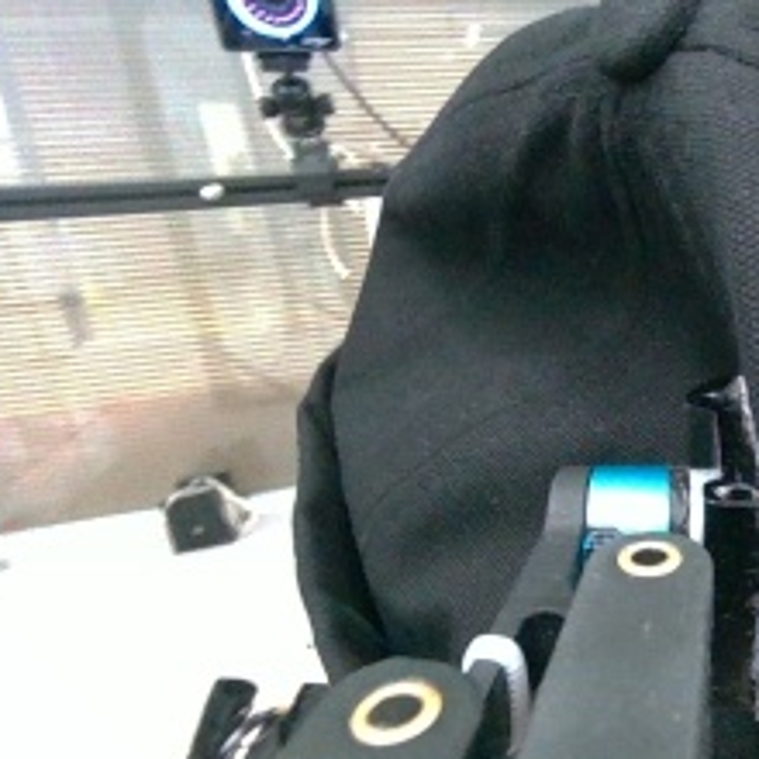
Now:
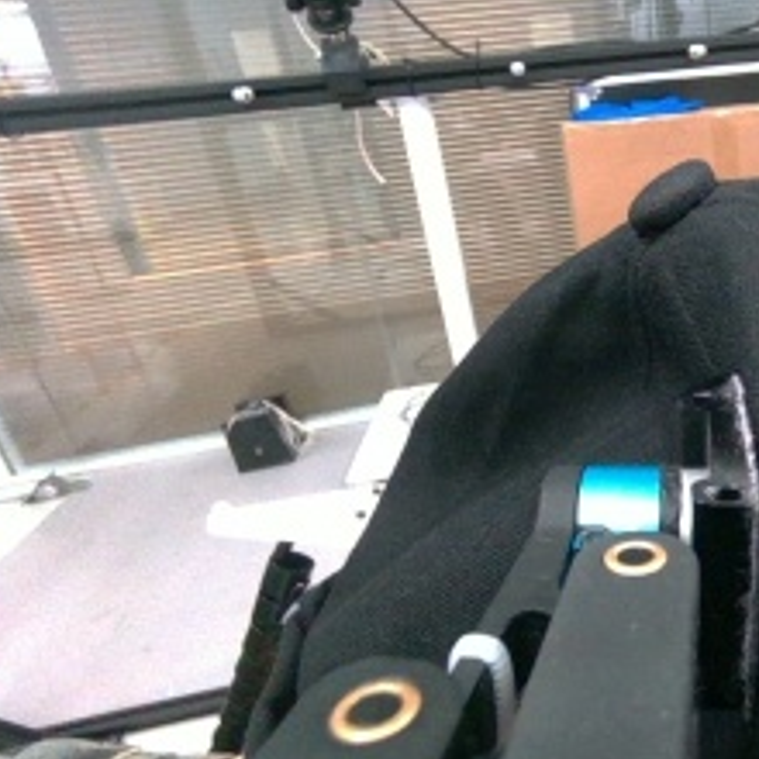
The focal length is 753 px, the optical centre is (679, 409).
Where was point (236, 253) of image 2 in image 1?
[190, 328]
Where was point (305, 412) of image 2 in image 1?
[250, 489]
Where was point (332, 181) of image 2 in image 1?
[294, 263]
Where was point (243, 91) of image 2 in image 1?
[211, 189]
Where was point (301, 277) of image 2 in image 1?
[255, 353]
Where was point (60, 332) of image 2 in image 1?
out of view
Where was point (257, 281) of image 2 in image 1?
[209, 355]
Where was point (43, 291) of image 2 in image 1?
out of view
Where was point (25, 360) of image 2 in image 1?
out of view
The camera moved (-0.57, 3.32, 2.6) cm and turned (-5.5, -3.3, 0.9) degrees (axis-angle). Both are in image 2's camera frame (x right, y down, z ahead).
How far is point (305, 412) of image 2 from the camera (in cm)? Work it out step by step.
Same point in image 1: (250, 489)
Lens distortion: small
With the camera's turn undone = (250, 489) rotated by (5.5, 3.3, -0.9) degrees = (309, 421)
Parallax in y = 421 - 412 = 9 px, too small to triangulate
Depth by eye ≈ 239.5 cm
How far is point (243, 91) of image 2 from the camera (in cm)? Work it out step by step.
Same point in image 1: (211, 189)
Lens distortion: small
With the camera's turn undone = (211, 189) rotated by (5.5, 3.3, -0.9) degrees = (251, 124)
Parallax in y = 124 - 91 = 33 px
Pixels from centre = 124 - 409 = -285 px
Depth = (focal length · move down - pixels from centre · move ahead) / parallax = (753 · 3.32 - (-285) · 2.6) / 33 = (2499.96 - (-741)) / 33 = 3240.96 / 33 = 98.2 cm
